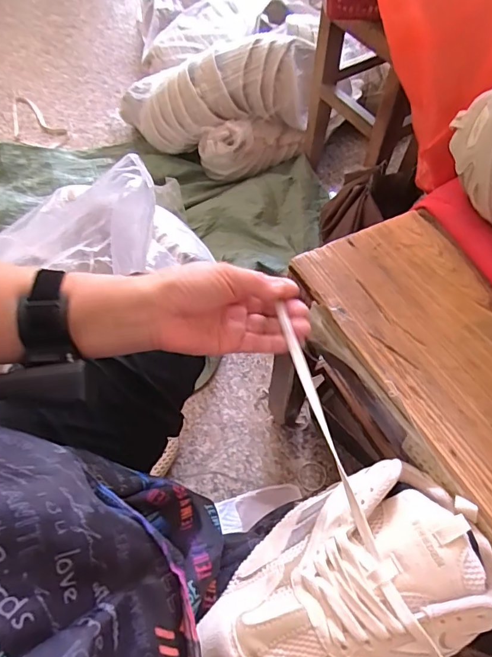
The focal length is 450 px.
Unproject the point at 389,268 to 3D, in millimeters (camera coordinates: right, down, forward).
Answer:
(138, -58, 430)

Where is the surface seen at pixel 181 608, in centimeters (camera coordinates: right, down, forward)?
(-3.6, 15.6, 25.2)

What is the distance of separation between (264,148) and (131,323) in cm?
82.2

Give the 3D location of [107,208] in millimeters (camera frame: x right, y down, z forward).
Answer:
(-232, -202, 763)

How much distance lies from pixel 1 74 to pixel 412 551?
1.433 meters

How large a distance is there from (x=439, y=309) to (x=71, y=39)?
137.2cm

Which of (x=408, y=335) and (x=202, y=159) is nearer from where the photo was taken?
(x=408, y=335)

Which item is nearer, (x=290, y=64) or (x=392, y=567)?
(x=392, y=567)

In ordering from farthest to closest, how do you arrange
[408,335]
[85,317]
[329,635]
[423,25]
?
[423,25], [408,335], [85,317], [329,635]

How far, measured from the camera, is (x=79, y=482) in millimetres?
249

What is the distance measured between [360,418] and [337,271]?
12.81 inches

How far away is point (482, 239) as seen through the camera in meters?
0.441

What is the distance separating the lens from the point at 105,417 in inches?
18.03

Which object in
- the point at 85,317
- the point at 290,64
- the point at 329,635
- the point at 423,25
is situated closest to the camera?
the point at 329,635

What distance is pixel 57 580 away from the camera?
8.54 inches

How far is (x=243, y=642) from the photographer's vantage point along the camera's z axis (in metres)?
0.282

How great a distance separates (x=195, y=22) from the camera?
3.836 ft

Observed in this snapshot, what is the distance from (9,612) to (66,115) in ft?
4.131

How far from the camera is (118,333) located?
35.0 cm

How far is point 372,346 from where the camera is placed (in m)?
0.388

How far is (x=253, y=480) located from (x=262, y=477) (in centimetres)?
1.6

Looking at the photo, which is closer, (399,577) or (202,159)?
(399,577)

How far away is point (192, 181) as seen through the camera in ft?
3.554
